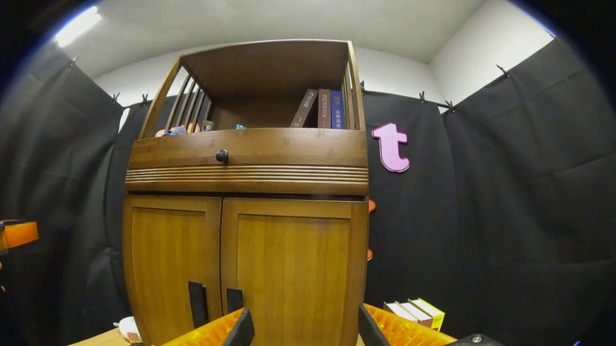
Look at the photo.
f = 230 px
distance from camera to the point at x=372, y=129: 45.6 inches
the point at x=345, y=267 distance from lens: 14.9 inches
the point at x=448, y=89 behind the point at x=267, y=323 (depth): 62.6 inches
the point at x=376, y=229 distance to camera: 38.4 inches
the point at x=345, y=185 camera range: 16.5 inches
